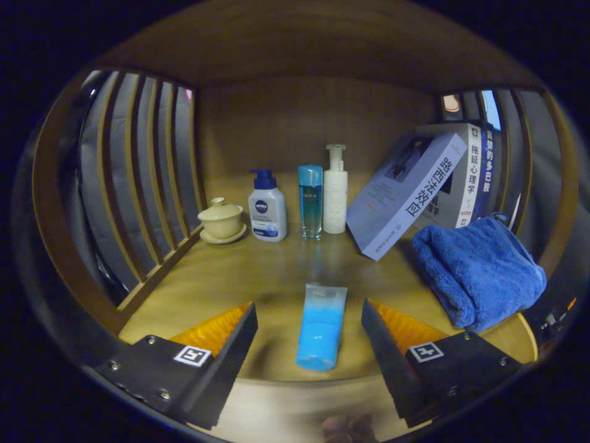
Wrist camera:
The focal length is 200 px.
The estimated depth of the tall white pump bottle at 334,191 from the camera is 0.344 m.
Seen from the camera, the wooden countertop at 257,276 lies at a depth of 0.257 m.
A straight line from the folded blue plush towel at 478,271 to the tall white pump bottle at 334,191 would be 0.267 m long.
Pixel 416,280 appears at a camera distance of 0.219 m.
